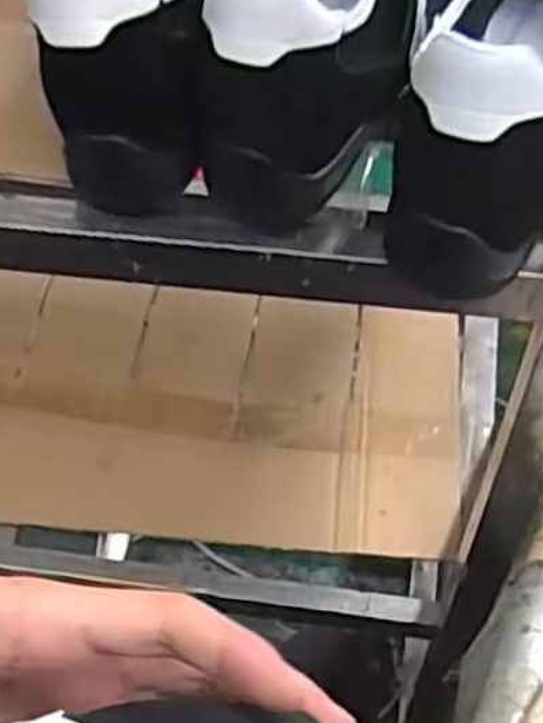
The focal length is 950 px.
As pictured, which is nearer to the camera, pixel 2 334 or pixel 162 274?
pixel 162 274

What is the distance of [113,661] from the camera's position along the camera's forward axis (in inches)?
10.78

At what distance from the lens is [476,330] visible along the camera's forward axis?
2.939 feet

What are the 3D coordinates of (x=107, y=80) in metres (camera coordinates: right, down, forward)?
(-0.068, -0.113, 0.410)

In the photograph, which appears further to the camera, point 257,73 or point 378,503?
point 378,503

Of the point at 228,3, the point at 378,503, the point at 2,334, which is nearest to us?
the point at 228,3

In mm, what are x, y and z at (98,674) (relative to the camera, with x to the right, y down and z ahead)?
(-53, 95, 277)

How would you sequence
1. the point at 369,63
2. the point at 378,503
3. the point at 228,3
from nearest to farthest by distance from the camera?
the point at 228,3, the point at 369,63, the point at 378,503

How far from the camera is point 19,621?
0.263 metres

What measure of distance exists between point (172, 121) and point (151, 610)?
8.98 inches

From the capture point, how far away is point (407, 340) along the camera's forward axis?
901 mm

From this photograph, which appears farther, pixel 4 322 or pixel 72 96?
pixel 4 322

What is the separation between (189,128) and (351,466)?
43.9 centimetres

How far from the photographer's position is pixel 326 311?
0.899 meters

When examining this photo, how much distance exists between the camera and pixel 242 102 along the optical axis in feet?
1.337

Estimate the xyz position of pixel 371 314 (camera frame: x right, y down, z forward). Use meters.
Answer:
(0.093, -0.041, 0.900)

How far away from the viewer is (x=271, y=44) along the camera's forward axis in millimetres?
389

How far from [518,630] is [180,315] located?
1.733ft

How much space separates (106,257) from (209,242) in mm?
52

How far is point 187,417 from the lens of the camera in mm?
849

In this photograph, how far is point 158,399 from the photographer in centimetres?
84.7

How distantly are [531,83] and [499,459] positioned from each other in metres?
0.276

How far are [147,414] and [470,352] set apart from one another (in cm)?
30.4
